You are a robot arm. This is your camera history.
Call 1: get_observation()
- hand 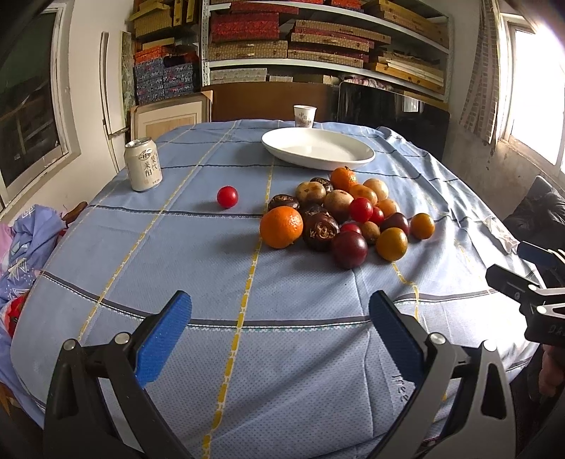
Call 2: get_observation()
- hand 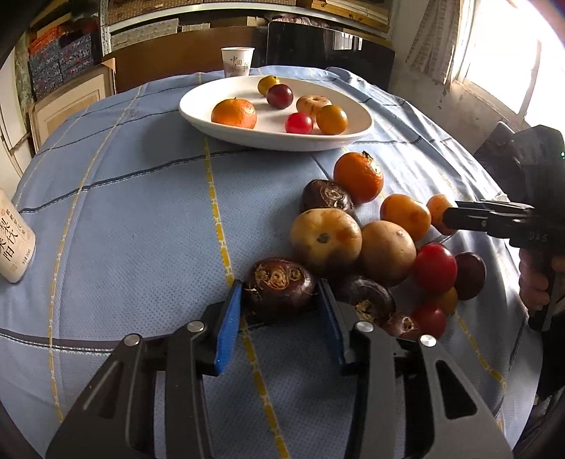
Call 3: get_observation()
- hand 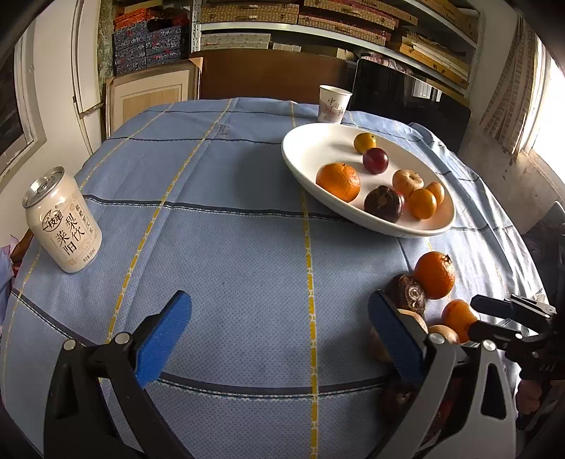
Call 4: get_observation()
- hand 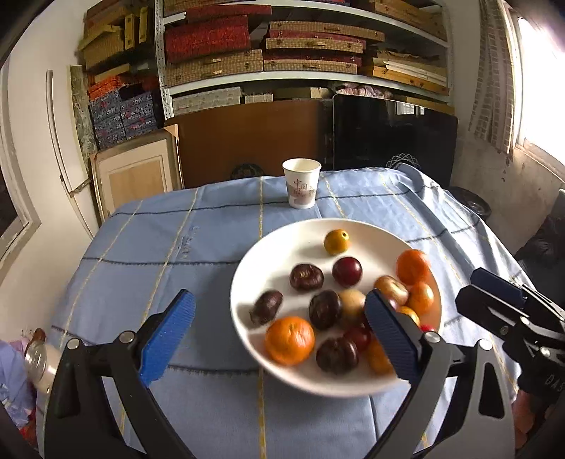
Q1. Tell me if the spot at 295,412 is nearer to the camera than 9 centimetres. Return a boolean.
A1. false

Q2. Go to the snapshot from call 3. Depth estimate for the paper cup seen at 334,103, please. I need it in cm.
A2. 38.7

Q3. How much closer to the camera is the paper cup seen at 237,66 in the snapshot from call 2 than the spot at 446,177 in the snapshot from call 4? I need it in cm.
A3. 84.9

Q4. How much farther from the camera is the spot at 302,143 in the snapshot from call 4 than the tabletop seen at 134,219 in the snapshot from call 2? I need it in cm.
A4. 99.7

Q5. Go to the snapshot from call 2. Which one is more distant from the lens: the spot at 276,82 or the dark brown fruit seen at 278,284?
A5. spot at 276,82

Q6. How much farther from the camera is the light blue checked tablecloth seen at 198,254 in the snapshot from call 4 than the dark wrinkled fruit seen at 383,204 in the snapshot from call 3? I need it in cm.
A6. 13.7

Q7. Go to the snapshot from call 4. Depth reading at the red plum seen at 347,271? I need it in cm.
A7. 24.8

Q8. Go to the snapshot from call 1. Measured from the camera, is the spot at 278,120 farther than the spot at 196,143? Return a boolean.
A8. true

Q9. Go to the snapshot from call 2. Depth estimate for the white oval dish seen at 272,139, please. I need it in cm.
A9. 17.5

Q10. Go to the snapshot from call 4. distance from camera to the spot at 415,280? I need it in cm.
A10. 22.4

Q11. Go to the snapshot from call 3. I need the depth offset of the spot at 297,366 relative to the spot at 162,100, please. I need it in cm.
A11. -80.2

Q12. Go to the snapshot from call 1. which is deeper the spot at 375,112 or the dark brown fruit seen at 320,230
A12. spot at 375,112

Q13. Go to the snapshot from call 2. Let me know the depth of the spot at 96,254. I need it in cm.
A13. 12.5

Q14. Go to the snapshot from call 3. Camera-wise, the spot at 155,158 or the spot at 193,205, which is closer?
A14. spot at 193,205

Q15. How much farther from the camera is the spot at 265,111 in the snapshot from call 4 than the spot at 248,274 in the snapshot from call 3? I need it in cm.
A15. 86.3

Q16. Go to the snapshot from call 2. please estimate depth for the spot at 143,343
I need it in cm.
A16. 6.3

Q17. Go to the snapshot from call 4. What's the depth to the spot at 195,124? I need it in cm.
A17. 102.6

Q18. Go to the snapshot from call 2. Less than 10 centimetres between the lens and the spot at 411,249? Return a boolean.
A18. false

